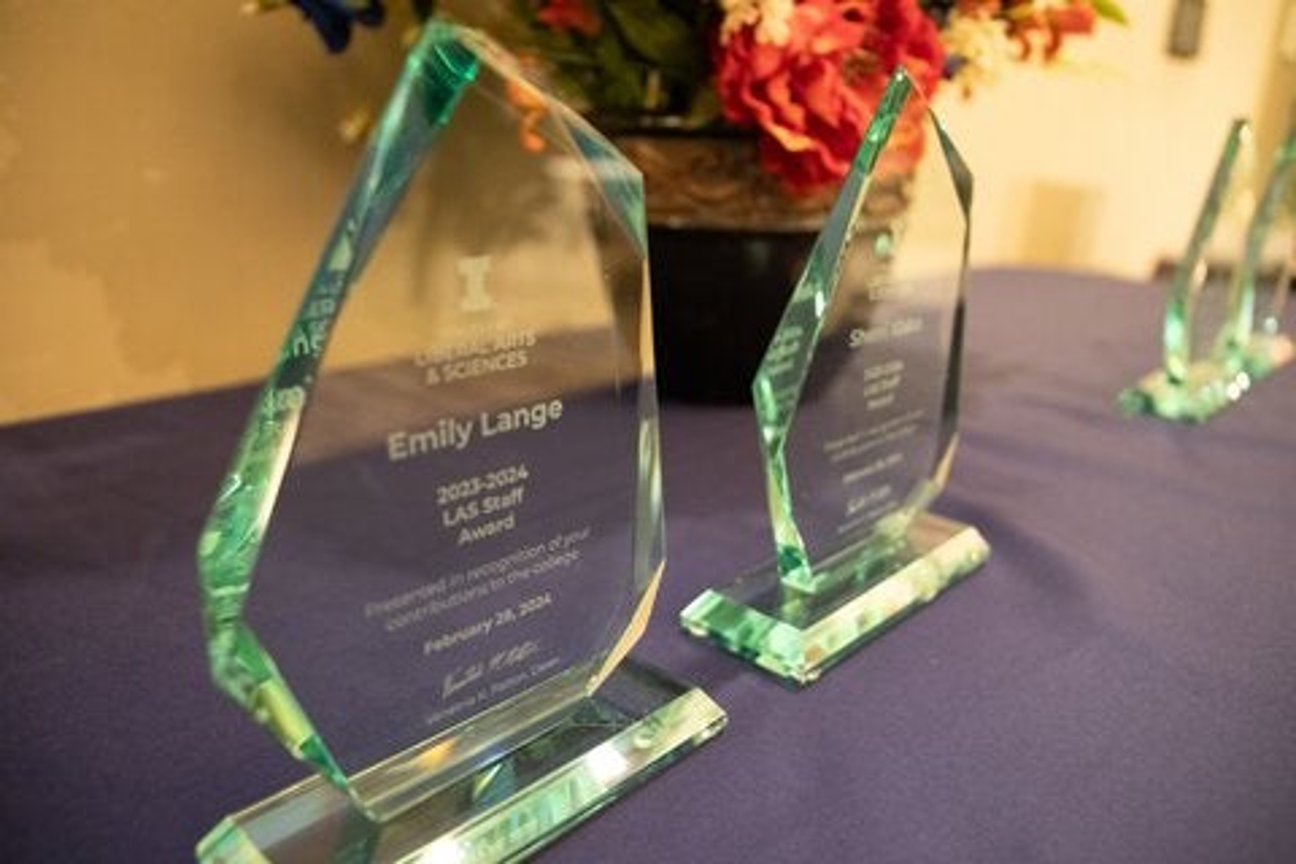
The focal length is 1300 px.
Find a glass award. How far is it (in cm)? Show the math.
Pixel: (859, 411)
Edges: (805, 681), (919, 93)
Apparent span = √((919 - 805)² + (681 - 93)²) = 599 px
Real span ≈ 21.0 cm
Depth = focal length · real span / apparent span = 1300 · 21.0 / 599 = 45.6 cm
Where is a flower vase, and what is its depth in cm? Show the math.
Pixel: (722, 255)
Edges: (719, 403), (724, 130)
Apparent span = √((724 - 719)² + (403 - 130)²) = 273 px
Real span ≈ 12.9 cm
Depth = focal length · real span / apparent span = 1300 · 12.9 / 273 = 61.4 cm
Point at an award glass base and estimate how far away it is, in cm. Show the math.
Pixel: (838, 608)
Edges: (695, 635), (989, 546)
Apparent span = √((989 - 695)² + (635 - 546)²) = 307 px
Real span ≈ 10.7 cm
Depth = focal length · real span / apparent span = 1300 · 10.7 / 307 = 45.3 cm
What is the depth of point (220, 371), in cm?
71.2
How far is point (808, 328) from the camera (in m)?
0.405
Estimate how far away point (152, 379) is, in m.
0.682
